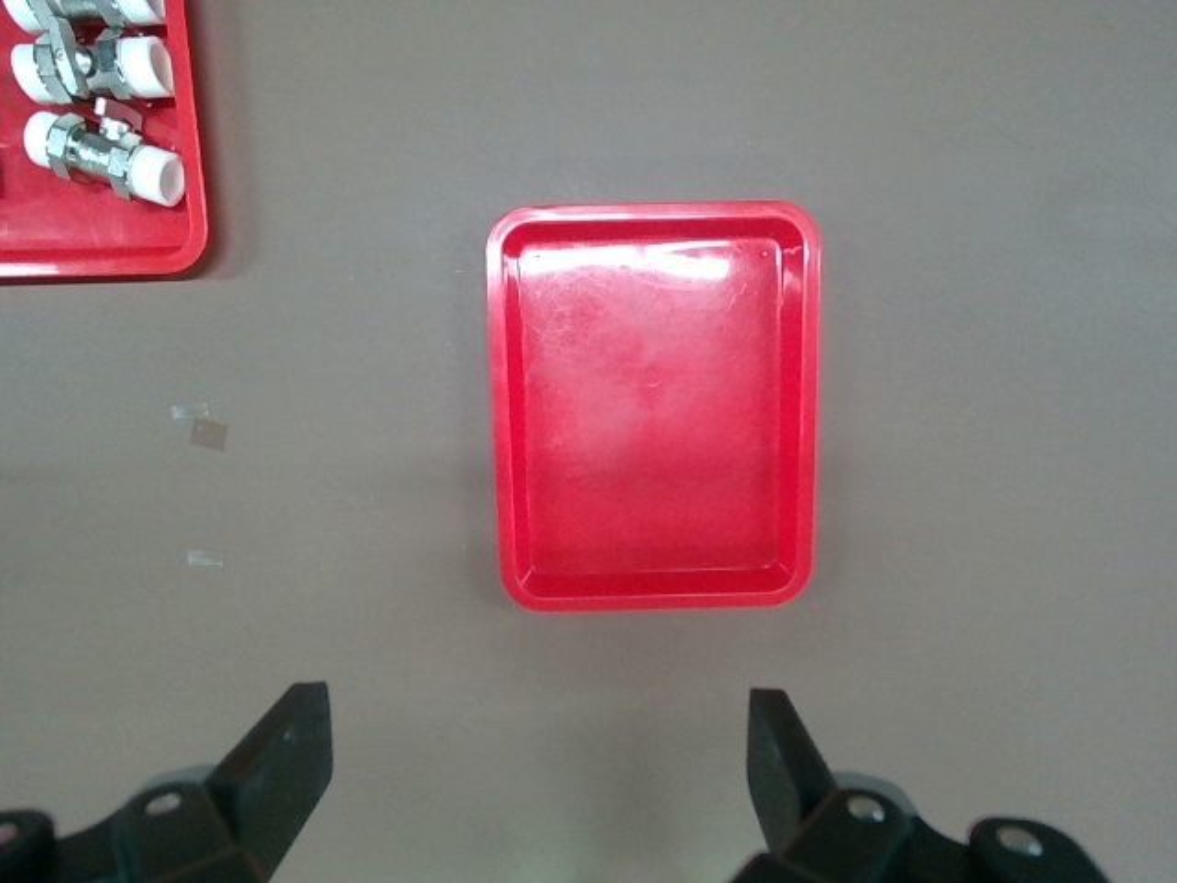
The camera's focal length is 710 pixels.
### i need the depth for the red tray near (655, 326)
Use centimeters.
~59 cm

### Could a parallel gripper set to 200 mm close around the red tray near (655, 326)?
no

